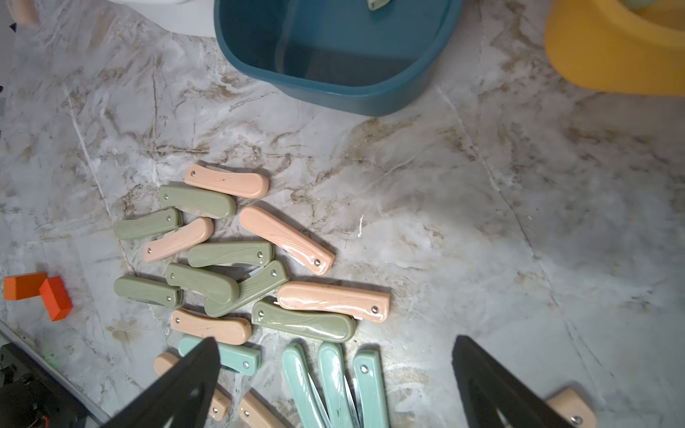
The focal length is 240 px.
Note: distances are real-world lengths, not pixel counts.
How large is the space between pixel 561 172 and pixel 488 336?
0.382 feet

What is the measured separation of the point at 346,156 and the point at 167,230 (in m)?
0.210

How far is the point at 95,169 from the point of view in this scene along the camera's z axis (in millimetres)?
313

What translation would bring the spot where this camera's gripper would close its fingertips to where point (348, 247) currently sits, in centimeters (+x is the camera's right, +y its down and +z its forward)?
(0.9, -2.3, 11.0)

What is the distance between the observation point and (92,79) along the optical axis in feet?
1.039

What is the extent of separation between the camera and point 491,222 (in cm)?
17.3

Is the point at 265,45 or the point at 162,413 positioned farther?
the point at 265,45

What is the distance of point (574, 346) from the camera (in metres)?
0.157

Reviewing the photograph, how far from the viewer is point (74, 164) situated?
1.070ft

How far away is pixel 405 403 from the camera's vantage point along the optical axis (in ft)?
0.622

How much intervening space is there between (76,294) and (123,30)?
1.068ft

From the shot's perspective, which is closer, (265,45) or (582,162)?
(582,162)

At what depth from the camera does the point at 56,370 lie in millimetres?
334

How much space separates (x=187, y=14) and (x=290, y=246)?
0.672 ft

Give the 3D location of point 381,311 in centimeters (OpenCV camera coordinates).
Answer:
(3.5, 7.2, 18.7)

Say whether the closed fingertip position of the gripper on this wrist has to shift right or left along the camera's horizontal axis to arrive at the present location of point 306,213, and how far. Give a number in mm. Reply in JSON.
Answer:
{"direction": "left", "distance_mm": 28}

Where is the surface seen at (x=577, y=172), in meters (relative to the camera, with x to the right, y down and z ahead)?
(0.158, -0.025, 0.158)

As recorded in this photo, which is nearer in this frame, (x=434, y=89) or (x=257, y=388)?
(x=434, y=89)

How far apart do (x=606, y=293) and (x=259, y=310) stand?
255 mm

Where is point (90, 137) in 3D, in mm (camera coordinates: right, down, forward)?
(-325, -92, 317)

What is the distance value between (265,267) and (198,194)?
101 millimetres

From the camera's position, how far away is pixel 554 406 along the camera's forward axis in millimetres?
155

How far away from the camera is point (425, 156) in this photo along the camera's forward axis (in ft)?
0.614

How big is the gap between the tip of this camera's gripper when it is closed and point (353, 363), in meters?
0.119

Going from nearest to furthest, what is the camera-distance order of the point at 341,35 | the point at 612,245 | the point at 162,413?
the point at 162,413
the point at 612,245
the point at 341,35

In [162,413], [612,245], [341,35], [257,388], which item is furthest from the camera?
[257,388]

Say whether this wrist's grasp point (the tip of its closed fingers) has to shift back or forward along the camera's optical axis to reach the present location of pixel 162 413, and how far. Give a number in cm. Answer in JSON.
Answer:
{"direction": "back", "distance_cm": 2.9}
